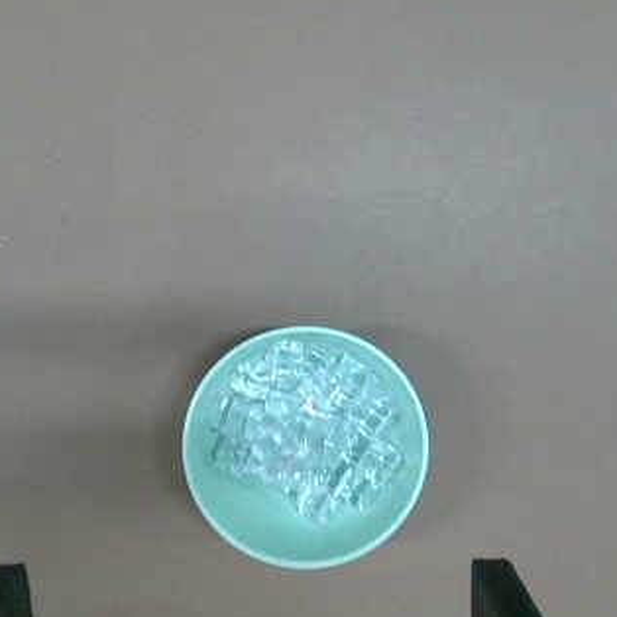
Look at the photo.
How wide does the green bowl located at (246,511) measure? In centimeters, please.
13.5 cm
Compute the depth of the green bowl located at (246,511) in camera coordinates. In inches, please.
17.3 in
